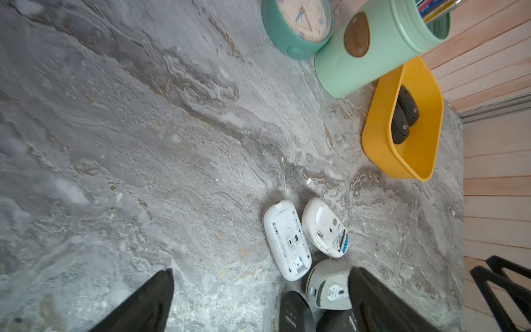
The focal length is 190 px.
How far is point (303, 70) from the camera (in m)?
0.331
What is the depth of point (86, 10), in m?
0.204
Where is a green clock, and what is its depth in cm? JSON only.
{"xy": [297, 21], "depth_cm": 29.0}
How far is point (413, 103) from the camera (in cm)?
43.0
